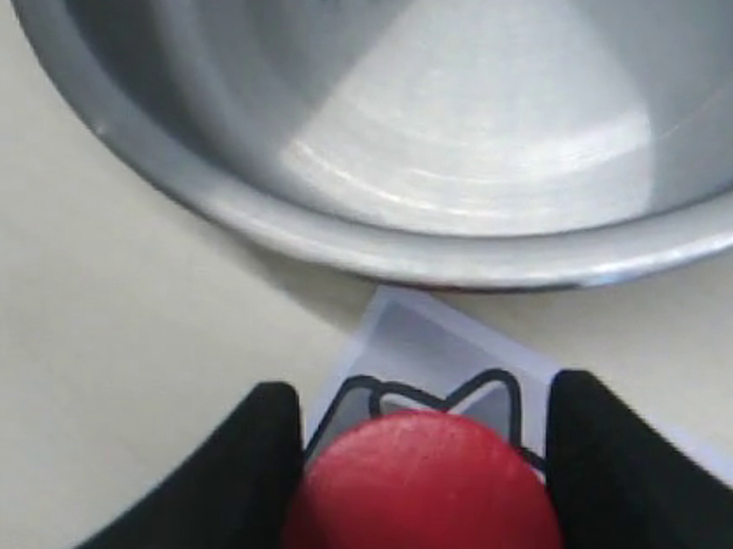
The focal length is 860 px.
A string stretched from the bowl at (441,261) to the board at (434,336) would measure 4 centimetres.
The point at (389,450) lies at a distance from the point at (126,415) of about 8 centimetres.
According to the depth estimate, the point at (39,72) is 19 centimetres from the camera.
